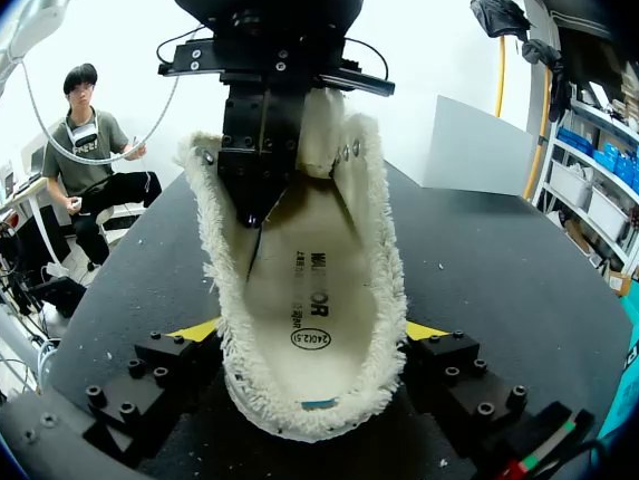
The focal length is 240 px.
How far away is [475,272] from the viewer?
171 mm

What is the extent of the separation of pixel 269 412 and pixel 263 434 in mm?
34

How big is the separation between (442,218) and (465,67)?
1679 mm

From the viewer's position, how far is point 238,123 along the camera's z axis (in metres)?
0.111

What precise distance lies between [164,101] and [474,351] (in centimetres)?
172.1

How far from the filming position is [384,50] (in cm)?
104.7

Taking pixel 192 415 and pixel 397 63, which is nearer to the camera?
pixel 192 415

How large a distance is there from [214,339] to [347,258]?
0.287 feet

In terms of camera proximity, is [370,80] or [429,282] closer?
[370,80]

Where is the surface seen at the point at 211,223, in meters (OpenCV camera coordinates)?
(-0.048, -0.007, 0.097)

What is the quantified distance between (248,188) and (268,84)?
60 millimetres

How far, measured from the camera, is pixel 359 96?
494mm

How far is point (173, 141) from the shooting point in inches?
48.94

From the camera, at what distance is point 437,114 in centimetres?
25.7

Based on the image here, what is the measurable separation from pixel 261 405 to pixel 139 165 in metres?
1.869

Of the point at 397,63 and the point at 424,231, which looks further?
the point at 397,63

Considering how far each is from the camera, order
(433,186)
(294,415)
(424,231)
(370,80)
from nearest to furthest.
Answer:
(294,415) < (370,80) < (424,231) < (433,186)

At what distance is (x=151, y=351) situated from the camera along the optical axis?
0.058 meters

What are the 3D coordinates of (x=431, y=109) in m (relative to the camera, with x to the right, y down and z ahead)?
(0.157, -0.180, 0.264)

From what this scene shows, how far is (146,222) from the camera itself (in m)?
0.209

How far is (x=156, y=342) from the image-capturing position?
2.50 inches

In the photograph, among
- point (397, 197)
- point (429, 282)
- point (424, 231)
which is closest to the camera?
point (429, 282)

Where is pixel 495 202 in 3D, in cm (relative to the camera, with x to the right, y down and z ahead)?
(29.9, -6.3, 31.2)
